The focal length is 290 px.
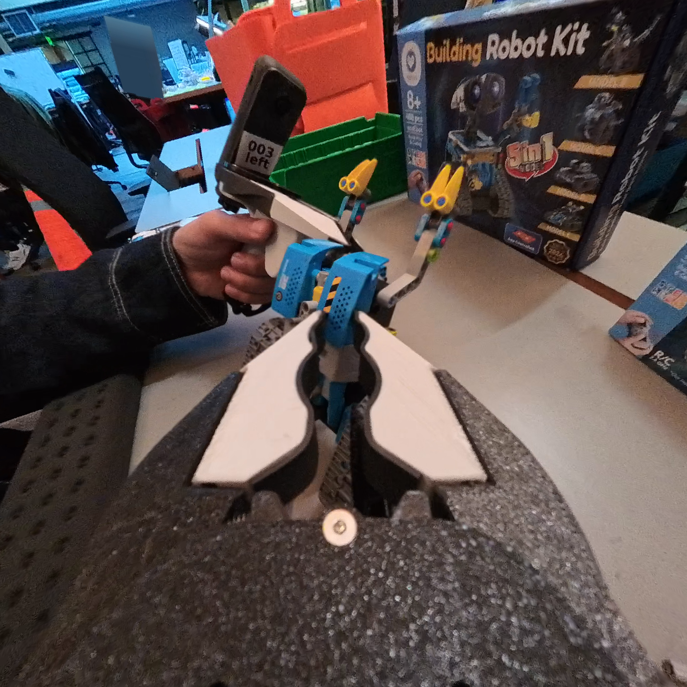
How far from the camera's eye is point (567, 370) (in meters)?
0.259

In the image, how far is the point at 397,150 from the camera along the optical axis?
1.683 ft

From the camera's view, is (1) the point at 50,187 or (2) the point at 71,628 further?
(1) the point at 50,187

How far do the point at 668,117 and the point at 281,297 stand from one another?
36.4 centimetres

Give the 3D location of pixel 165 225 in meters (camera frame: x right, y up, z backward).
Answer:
(-0.413, 0.272, -0.667)

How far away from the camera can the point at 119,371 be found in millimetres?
324

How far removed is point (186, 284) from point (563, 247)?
418mm

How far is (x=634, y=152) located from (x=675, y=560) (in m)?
0.312

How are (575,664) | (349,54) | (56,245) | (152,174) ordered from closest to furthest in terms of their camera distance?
(575,664) < (349,54) < (152,174) < (56,245)

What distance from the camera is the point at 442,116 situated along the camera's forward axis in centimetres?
38.7

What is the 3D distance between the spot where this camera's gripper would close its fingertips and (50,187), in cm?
124.7

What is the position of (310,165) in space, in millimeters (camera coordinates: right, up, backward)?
(-54, 289, -468)

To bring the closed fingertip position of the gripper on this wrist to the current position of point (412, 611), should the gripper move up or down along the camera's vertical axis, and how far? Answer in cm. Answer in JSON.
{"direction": "down", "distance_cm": 5.4}

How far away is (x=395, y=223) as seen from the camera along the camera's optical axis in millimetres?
500

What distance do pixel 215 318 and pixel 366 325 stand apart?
26.0 cm

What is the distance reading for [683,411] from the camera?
22.0cm

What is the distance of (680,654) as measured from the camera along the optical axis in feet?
0.470

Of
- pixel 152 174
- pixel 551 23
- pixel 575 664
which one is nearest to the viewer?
pixel 575 664

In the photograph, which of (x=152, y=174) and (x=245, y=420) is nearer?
(x=245, y=420)

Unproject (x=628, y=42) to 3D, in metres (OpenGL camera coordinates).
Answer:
(0.209, 0.220, -0.211)

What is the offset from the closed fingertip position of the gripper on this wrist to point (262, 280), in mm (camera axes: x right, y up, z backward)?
(-75, 44, -116)

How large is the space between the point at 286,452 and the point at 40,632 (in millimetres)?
248

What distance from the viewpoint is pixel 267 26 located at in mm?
516

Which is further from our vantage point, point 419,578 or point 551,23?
point 551,23

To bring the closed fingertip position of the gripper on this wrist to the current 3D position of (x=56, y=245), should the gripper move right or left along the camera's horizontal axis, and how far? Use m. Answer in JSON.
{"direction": "left", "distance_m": 1.935}

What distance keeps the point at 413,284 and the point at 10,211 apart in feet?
11.668

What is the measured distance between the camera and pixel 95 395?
302 millimetres
